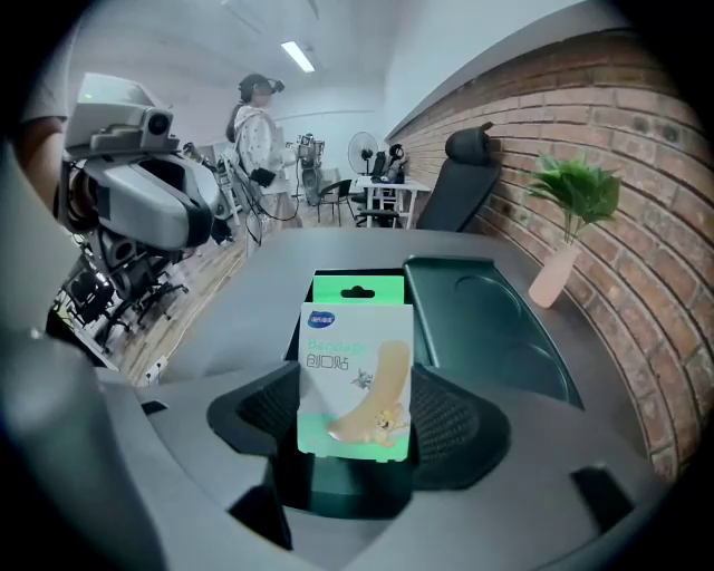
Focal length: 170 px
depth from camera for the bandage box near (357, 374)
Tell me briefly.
Estimated at 83mm.
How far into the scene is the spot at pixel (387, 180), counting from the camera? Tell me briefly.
That's 1381mm.
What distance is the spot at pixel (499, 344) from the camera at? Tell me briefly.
Roughly 114mm from the viewpoint.
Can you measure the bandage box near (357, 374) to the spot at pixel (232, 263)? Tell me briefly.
~2229mm
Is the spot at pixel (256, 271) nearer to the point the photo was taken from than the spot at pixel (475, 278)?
no
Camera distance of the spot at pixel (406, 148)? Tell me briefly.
Maybe 1939mm.
